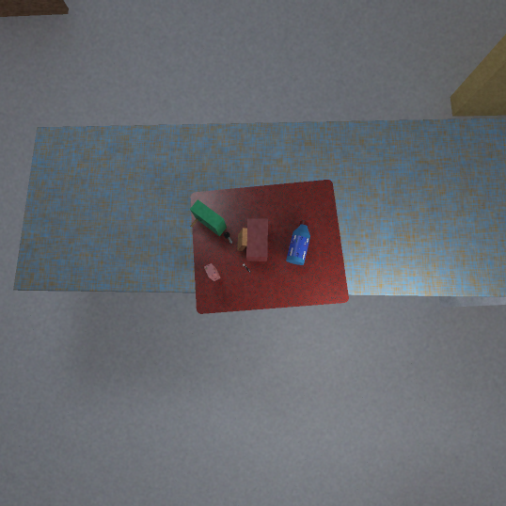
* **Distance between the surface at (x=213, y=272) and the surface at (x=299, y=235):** 319 millimeters
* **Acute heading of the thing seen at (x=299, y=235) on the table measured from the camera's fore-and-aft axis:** 18°
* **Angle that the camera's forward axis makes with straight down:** 11°
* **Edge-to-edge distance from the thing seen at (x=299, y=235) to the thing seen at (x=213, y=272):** 235 millimeters
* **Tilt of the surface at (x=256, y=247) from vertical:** 90°
